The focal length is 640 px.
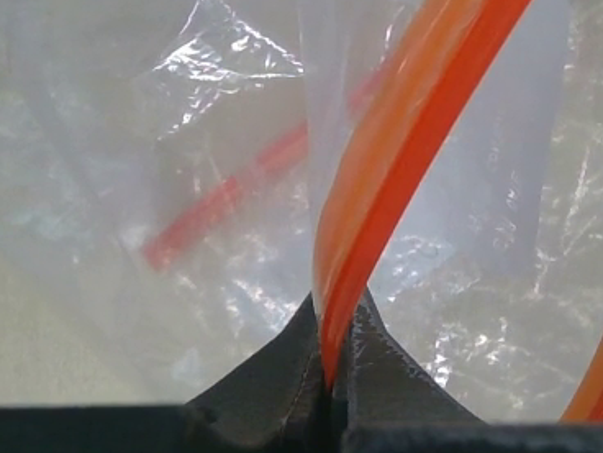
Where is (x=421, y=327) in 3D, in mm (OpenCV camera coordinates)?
(57, 47, 299)

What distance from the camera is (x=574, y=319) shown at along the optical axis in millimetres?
295

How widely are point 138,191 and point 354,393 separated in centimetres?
24.3

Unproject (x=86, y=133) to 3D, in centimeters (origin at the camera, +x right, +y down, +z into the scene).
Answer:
(-10.0, -4.4, 31.0)

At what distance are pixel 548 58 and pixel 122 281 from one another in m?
0.228

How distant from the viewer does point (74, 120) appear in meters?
0.310

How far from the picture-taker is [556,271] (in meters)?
0.295

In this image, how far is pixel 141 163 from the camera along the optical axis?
0.309 m

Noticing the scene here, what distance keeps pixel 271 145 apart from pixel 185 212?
5.1cm

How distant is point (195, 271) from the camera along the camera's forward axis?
0.309m

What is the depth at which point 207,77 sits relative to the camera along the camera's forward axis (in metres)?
0.304

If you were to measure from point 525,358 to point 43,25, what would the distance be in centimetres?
27.8

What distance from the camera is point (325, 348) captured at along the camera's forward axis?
0.103m

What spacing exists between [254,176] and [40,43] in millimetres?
119

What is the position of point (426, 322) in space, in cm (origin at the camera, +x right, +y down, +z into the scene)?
(5.9, 4.5, 29.9)

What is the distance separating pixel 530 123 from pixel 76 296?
22.9cm

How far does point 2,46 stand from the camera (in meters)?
0.312

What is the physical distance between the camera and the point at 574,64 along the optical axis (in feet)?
0.939
